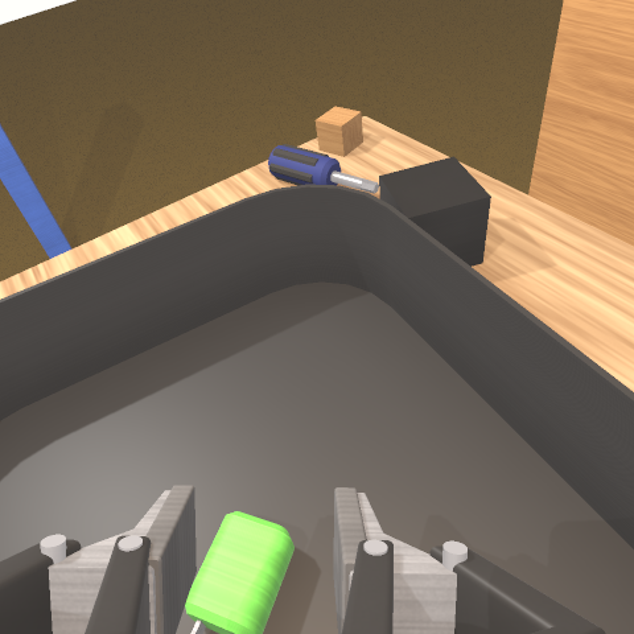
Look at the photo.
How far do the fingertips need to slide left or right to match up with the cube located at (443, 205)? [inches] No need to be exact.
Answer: 3 in to the right, approximately.
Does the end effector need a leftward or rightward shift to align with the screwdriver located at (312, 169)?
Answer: Should be right.
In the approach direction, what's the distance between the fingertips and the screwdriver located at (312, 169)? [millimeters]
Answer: Still 249 mm.
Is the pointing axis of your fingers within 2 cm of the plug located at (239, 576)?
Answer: no
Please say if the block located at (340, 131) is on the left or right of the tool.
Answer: Should be right.
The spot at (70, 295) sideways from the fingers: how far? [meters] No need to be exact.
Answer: That's 0.10 m to the left.
